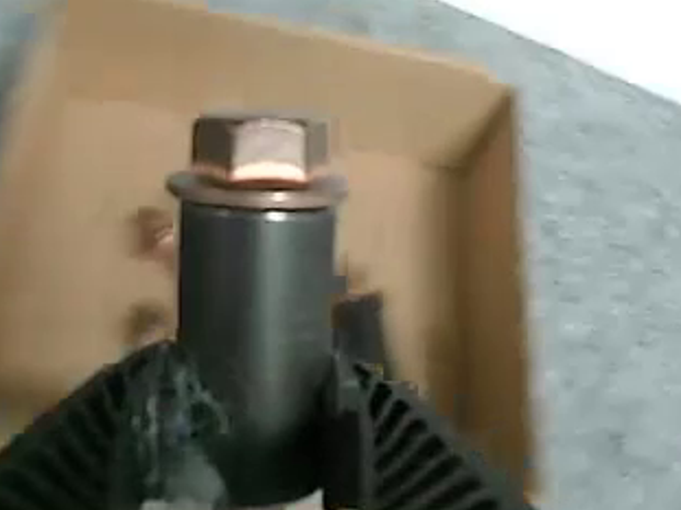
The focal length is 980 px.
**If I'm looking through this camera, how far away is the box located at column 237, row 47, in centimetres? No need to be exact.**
32 cm.

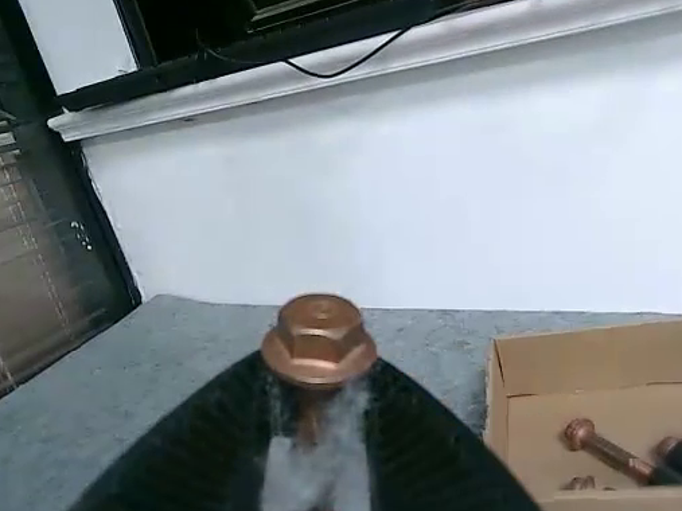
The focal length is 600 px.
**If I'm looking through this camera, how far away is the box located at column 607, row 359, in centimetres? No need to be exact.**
41 cm.

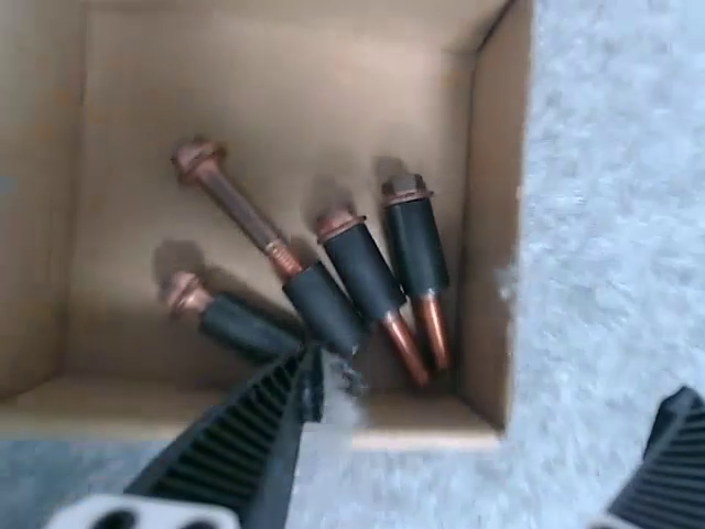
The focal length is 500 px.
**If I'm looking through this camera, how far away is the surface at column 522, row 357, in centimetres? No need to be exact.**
20 cm.

